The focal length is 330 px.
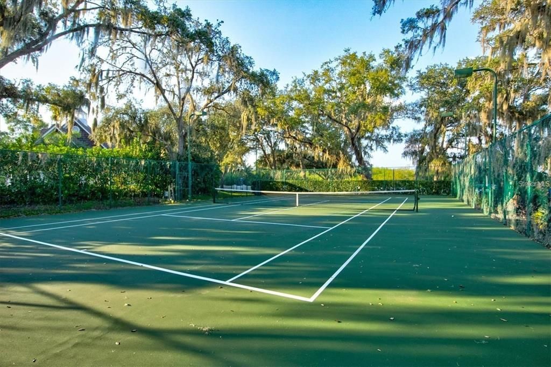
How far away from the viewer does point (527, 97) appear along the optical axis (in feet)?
62.6

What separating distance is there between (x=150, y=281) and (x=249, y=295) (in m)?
1.47

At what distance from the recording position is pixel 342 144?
30562 mm

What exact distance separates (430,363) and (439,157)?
2826 centimetres

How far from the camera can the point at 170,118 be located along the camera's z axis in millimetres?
32750

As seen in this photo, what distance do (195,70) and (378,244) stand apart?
19.7 metres

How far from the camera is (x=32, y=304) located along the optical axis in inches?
142

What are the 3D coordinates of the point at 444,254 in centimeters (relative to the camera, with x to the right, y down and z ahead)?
(306, 129, 598)

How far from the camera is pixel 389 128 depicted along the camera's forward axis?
109ft

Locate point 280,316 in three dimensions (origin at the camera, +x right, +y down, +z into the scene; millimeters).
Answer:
(46, 1328, 3295)

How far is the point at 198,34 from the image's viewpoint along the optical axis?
64.2 ft

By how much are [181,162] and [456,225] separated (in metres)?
16.3

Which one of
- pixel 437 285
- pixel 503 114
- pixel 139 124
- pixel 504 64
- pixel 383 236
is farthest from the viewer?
pixel 139 124

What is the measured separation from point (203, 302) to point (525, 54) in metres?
18.1

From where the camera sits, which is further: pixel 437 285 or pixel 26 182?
pixel 26 182

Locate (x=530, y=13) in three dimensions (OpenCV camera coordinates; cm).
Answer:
(777, -517, 1002)

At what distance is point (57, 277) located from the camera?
4.58 meters

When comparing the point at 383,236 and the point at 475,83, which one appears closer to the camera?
the point at 383,236

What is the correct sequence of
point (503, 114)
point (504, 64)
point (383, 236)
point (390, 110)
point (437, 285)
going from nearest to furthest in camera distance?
point (437, 285), point (383, 236), point (504, 64), point (503, 114), point (390, 110)

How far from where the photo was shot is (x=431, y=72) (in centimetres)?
2877

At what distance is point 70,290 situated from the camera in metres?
4.07

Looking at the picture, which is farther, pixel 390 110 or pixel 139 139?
pixel 390 110

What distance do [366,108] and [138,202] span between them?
1778cm
